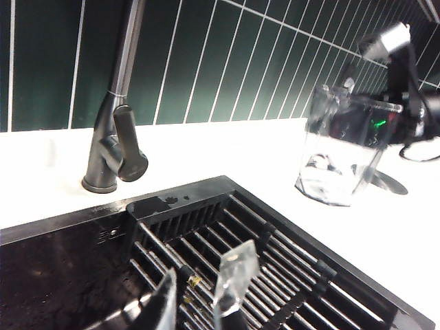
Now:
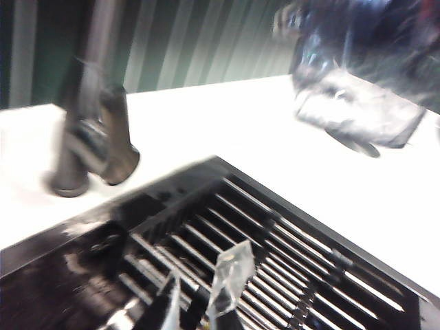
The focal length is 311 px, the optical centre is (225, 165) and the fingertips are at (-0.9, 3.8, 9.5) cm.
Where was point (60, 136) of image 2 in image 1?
[95, 147]
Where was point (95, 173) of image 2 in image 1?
[116, 175]
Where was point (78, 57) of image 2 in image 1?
[110, 91]
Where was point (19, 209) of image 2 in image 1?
[61, 196]
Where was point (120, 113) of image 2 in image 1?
[128, 125]
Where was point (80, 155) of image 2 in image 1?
[106, 159]
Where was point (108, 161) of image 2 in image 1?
[122, 163]
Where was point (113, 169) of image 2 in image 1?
[125, 169]
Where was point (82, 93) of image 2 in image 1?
[111, 116]
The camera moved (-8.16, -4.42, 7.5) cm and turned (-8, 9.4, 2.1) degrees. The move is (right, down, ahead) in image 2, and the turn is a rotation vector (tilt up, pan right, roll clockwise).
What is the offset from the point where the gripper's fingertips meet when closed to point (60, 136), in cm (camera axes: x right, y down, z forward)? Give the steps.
Match in image 1: (95, 147)
Lens distortion: small
Corrected for the turn = (95, 147) rotated by (8, -9.4, -2.1) degrees = (25, 105)
Parallax in x = 25 − 60 = -35 px
Pixels from centre = 25 − 225 = -200 px
Depth = (focal length × move right − pixels from centre × move ahead) / parallax = (311 × (-8.16) − (-200) × 7.5) / (-35) = (-2537.76 − (-1500)) / (-35) = -1037.76 / (-35) = 29.7 cm
Right of the camera = (x − centre x) × depth / focal length = (60 − 225) × 29.7 / 311 = -15.8 cm
Down from the camera = (y − centre y) × depth / focal length = (136 − 165) × 29.7 / 311 = -2.8 cm
From the fingertips = (right, down, depth) − fingertips = (-15.8, -2.8, 29.7) − (-0.9, 3.8, 9.5) = (-14.9, -6.6, 20.2) cm
Between the fingers? no
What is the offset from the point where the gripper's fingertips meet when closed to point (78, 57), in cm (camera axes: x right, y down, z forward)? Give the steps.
Match in image 1: (110, 91)
Lens distortion: small
Corrected for the turn = (110, 91) rotated by (8, -9.4, -2.1) degrees = (36, 41)
Parallax in x = 36 − 78 = -42 px
Pixels from centre = 36 − 225 = -189 px
Depth = (focal length × move right − pixels from centre × move ahead) / parallax = (311 × (-8.16) − (-189) × 7.5) / (-42) = (-2537.76 − (-1417.5)) / (-42) = -1120.26 / (-42) = 26.7 cm
Right of the camera = (x − centre x) × depth / focal length = (78 − 225) × 26.7 / 311 = -12.6 cm
Down from the camera = (y − centre y) × depth / focal length = (57 − 165) × 26.7 / 311 = -9.3 cm
From the fingertips = (right, down, depth) − fingertips = (-12.6, -9.3, 26.7) − (-0.9, 3.8, 9.5) = (-11.7, -13.1, 17.2) cm
Between the fingers? no
